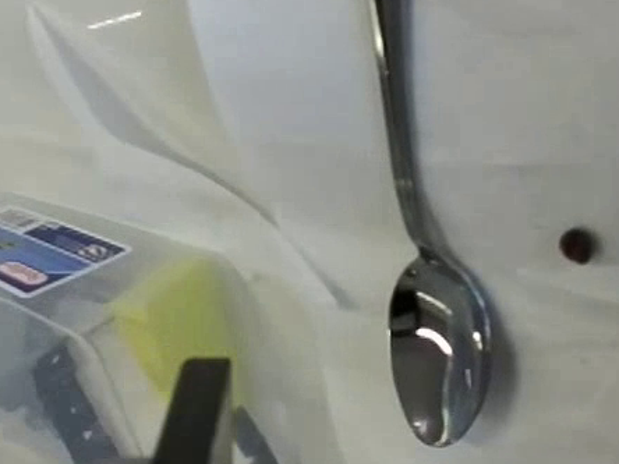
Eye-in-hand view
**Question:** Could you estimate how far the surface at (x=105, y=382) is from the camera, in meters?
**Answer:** Roughly 0.322 meters from the viewpoint.

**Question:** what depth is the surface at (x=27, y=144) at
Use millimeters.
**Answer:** Roughly 410 millimeters.

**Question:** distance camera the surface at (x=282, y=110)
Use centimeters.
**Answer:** It's about 28.3 centimeters away.

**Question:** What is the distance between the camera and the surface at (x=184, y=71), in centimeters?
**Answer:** Approximately 31.3 centimeters.

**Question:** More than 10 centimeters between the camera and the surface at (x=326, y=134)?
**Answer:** Yes.

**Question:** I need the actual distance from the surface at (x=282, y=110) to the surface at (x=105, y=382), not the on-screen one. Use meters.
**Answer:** Roughly 0.106 meters.

